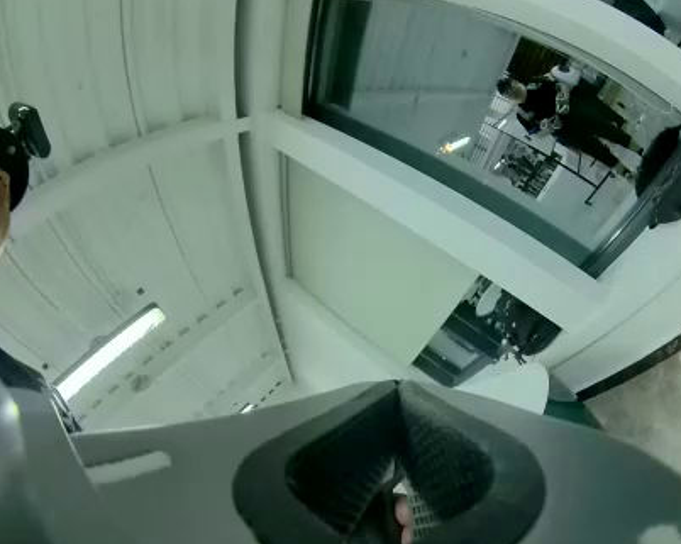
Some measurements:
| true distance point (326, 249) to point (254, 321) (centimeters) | 174 |
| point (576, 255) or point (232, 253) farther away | point (232, 253) |
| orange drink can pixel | can't see any orange drink can |
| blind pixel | (371, 256) |
